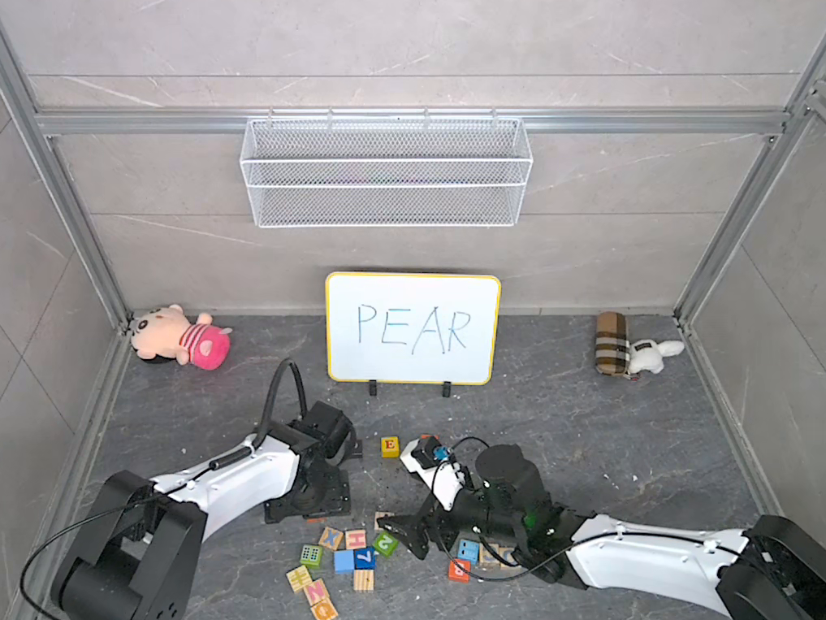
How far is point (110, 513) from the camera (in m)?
0.491
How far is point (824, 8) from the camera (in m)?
0.834
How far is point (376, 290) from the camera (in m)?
1.017
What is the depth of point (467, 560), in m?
0.891
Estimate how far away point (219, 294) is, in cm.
124.2
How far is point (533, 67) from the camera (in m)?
0.888
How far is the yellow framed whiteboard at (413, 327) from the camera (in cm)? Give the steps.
Real size ~ 20.4 cm
Edges: (413, 271), (413, 383)
Size in pixels = 383 - 271 = 112 px
Focal length ~ 590 px
Distance = focal length * real size / size in pixels = 590 * 20.4 / 112 = 107.5 cm
